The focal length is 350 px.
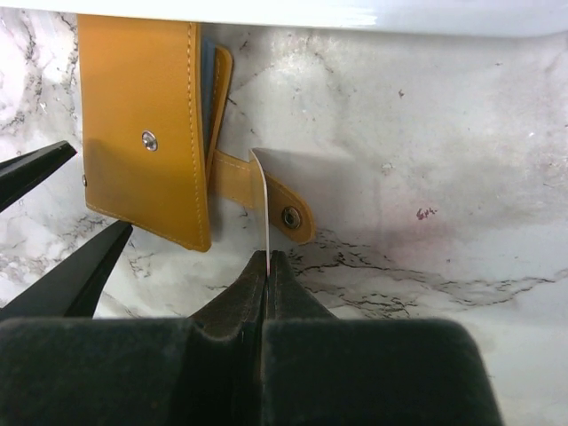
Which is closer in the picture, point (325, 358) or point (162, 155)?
point (325, 358)

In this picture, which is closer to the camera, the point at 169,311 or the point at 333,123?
the point at 333,123

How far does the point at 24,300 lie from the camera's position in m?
0.15

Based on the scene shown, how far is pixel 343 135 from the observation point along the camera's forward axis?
0.13 m

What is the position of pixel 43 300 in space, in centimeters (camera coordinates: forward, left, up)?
(14.7, 10.4, -3.7)

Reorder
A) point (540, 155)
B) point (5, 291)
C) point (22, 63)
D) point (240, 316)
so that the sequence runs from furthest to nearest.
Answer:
point (5, 291) → point (22, 63) → point (540, 155) → point (240, 316)

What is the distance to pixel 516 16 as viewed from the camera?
97 mm

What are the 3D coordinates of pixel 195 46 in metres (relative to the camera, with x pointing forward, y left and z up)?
(0.121, 0.032, 0.059)

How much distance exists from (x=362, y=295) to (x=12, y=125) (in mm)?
240

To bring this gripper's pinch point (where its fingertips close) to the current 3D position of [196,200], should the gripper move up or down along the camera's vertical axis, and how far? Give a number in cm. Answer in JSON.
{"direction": "up", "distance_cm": 2.6}

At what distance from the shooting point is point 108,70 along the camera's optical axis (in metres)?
0.14

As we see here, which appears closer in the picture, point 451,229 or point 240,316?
point 240,316

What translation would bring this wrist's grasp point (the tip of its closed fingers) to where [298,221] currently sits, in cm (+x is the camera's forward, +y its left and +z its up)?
(0.3, -1.1, 1.7)

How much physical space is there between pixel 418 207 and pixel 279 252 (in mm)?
57

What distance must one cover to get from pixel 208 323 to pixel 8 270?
1.100 ft

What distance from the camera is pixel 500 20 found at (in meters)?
0.10

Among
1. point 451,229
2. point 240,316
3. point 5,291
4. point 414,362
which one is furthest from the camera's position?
point 5,291

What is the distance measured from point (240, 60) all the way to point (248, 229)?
76 millimetres

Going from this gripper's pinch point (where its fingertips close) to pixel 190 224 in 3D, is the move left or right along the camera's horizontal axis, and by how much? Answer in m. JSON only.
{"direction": "left", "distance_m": 0.038}

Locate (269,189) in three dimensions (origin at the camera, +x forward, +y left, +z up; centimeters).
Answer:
(15.2, 0.7, 1.1)

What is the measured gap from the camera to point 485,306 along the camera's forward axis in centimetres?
13.4

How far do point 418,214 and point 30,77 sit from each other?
8.72 inches

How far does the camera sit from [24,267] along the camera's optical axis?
0.30 metres

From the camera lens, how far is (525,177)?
0.365 ft

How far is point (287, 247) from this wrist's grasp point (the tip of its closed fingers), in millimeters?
17

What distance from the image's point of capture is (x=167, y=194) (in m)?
0.16
